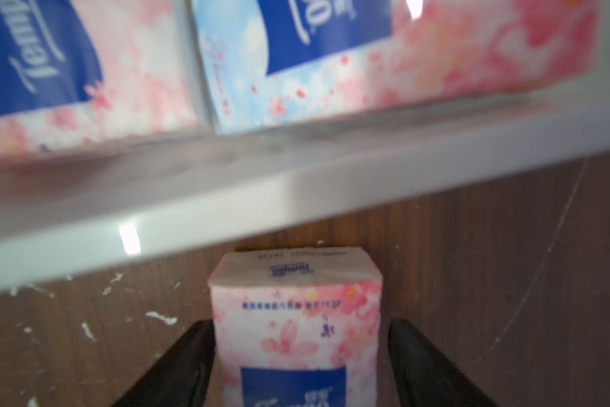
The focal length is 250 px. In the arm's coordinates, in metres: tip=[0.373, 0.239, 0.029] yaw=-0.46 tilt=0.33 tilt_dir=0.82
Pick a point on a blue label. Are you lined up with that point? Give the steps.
Blue label: pixel (294, 388)
Going straight down, the gripper lands at: (299, 337)
Gap right in the image ≈ -0.004 m
Gap up in the image ≈ -0.001 m
Image right, in the arm's axes = (cos(yaw), sin(yaw)) = (cos(-0.46), sin(-0.46)) = (0.896, -0.444)
Image up, in the arm's axes = (-sin(yaw), cos(yaw)) = (0.444, 0.896)
Move = gap right · image right + gap up · image up = -0.004 · (0.896, -0.444) + (-0.001) · (0.444, 0.896) = (-0.004, 0.001) m
New position = tip + move = (0.373, 0.239) + (-0.004, 0.001) = (0.369, 0.240) m
Length of the move = √((-0.004)² + 0.001²) = 0.004 m
Lined up (within 0.02 m)? 0.004 < 0.02, so yes
